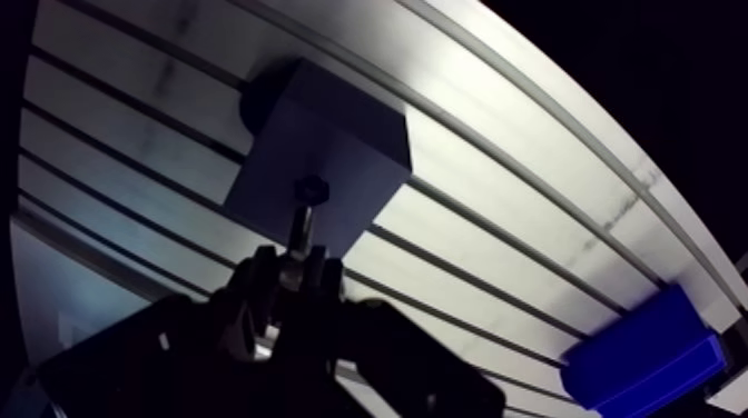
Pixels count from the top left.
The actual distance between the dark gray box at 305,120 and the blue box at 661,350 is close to 0.38 m.
